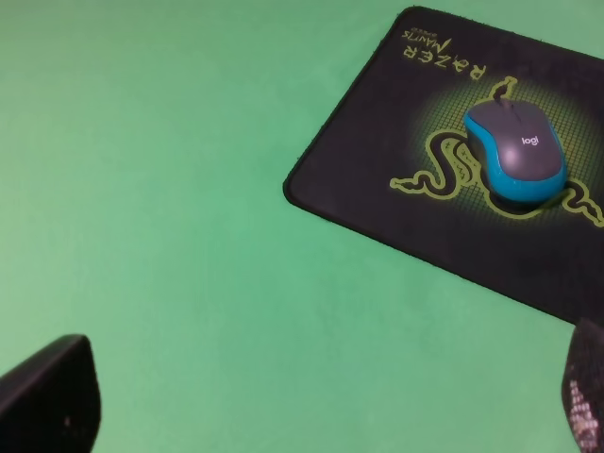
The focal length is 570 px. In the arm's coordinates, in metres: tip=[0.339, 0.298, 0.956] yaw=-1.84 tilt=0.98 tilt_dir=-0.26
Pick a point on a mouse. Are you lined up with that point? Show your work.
Mouse: at (512, 137)
Going straight down, the gripper lands: below the image
Error right in the image ≈ 0.142 m
Error up in the image ≈ 0.230 m
Image right, in the arm's axes = (cos(yaw), sin(yaw)) = (cos(-1.84), sin(-1.84)) = (-0.266, -0.964)
Image up, in the arm's axes = (-sin(yaw), cos(yaw)) = (0.964, -0.266)
Move = error right × image right + error up × image up = 0.142 × (-0.266, -0.964) + 0.230 × (0.964, -0.266) = (0.184, -0.198) m
New position = tip + move = (0.339, 0.298) + (0.184, -0.198) = (0.523, 0.100) m
Distance to move = √(0.184² + (-0.198)²) = 0.270 m
Lined up (within 0.02 m)? 0.270 ≥ 0.02, so no
